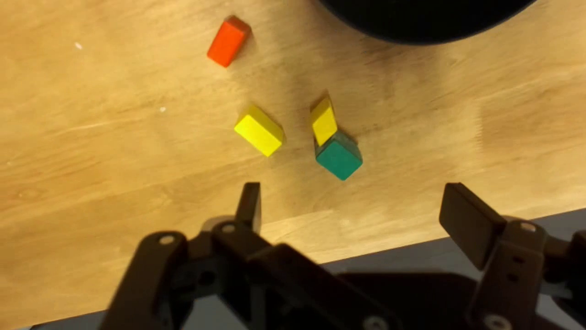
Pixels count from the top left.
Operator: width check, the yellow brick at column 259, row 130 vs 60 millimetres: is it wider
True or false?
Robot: false
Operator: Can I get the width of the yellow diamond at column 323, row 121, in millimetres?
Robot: 19 millimetres wide.
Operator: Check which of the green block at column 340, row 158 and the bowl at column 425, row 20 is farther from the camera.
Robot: That would be the green block.
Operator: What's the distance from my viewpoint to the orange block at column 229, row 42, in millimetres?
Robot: Around 227 millimetres.
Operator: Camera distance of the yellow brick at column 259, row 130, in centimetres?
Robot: It's 26.3 centimetres away.
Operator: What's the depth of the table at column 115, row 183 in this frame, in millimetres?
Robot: It's 325 millimetres away.
